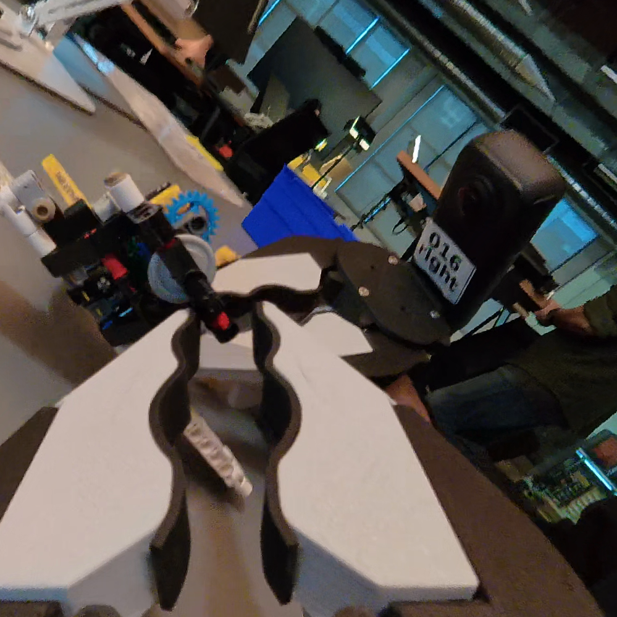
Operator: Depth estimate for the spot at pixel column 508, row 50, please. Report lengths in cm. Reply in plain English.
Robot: Along the camera's viewing axis, the spot at pixel column 508, row 50 is 543.9 centimeters out.
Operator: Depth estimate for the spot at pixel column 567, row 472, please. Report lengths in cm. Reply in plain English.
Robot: Along the camera's viewing axis, the spot at pixel column 567, row 472 is 521.3 centimeters out.
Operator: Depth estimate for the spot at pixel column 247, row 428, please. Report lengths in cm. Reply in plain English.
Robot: Along the camera's viewing axis, the spot at pixel column 247, row 428 is 29.7 centimeters out.
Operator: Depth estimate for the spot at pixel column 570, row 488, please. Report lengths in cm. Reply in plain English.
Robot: Along the camera's viewing axis, the spot at pixel column 570, row 488 is 521.4 centimeters out.
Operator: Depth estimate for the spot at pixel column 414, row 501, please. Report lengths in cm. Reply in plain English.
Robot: Along the camera's viewing axis, the spot at pixel column 414, row 501 is 7.7 centimeters out.
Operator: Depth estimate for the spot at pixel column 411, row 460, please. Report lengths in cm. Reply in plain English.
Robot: Along the camera's viewing axis, the spot at pixel column 411, row 460 is 8.4 centimeters out.
